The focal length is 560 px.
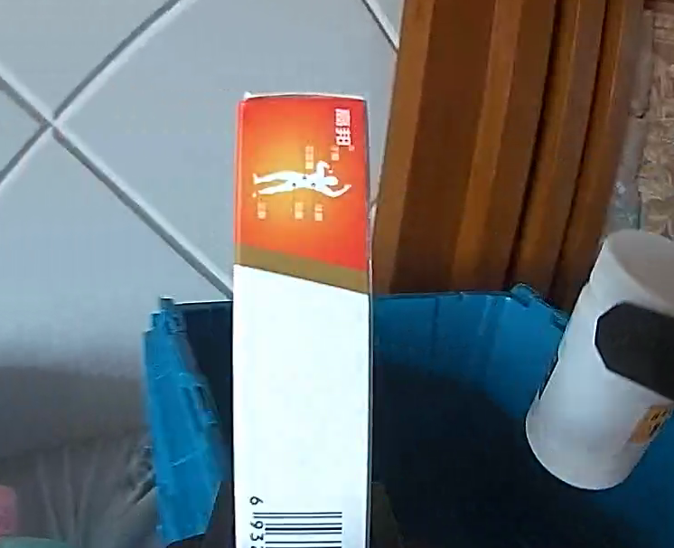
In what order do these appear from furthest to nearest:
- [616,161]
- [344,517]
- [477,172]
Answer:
[616,161] → [477,172] → [344,517]

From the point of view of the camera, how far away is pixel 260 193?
100mm

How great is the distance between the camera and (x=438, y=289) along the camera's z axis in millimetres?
807

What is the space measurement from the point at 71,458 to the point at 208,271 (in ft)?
0.956

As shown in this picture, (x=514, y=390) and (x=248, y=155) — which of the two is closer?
(x=248, y=155)

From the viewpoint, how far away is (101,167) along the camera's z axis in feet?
1.833

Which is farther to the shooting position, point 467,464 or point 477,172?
point 477,172

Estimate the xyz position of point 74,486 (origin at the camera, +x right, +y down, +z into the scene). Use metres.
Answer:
(-0.306, 0.241, 0.565)

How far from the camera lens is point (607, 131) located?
83.6 cm

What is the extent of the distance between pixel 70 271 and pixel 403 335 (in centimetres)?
37.2

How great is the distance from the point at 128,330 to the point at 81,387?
0.096m

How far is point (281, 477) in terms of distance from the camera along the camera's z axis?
0.093 meters

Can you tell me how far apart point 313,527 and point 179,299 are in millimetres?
610

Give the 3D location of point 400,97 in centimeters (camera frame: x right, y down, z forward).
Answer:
(8.1, -22.3, 67.7)

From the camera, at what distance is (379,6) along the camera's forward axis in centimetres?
67.0

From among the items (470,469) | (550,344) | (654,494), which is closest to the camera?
(654,494)

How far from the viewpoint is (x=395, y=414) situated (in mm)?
564

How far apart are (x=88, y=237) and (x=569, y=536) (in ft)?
1.960

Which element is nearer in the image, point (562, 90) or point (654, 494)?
point (654, 494)

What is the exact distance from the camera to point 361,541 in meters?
0.092

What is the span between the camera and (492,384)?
58.7 centimetres

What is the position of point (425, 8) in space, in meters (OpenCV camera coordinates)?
(0.110, -0.324, 0.619)

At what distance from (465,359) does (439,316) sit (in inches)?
2.68
